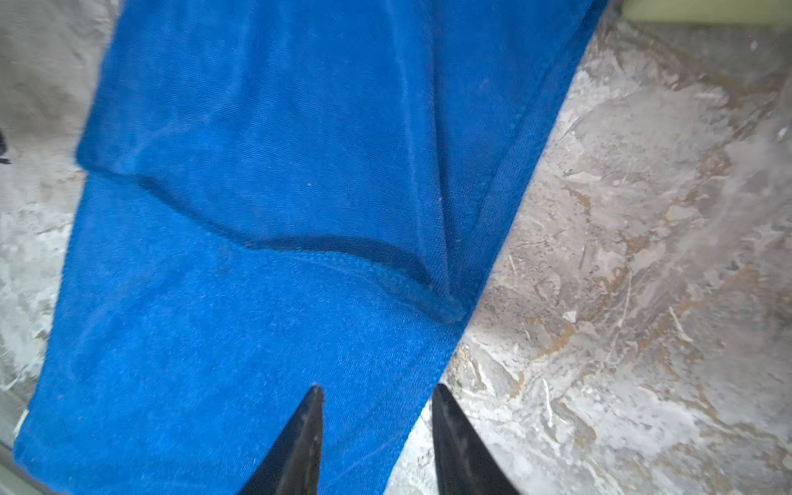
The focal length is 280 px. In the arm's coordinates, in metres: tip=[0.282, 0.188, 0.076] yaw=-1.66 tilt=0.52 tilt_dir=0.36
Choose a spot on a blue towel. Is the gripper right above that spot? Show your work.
Blue towel: at (312, 147)
Spot straight below the gripper: (403, 338)
Offset right in the picture ≈ -0.053 m
Offset up in the picture ≈ 0.103 m
Picture right, in the arm's axes = (cos(yaw), sin(yaw)) = (cos(-1.66), sin(-1.66)) = (-0.089, -0.996)
Picture up, in the arm's axes = (-sin(yaw), cos(yaw)) = (0.996, -0.089)
Move = offset right * picture right + offset up * picture up = -0.053 * (-0.089, -0.996) + 0.103 * (0.996, -0.089) = (0.107, 0.044) m
New position = tip + move = (0.282, 0.188) + (0.107, 0.044) = (0.389, 0.232) m
Distance to move = sqrt(0.107^2 + 0.044^2) = 0.116 m
Lined up (within 0.02 m)? 0.116 >= 0.02, so no
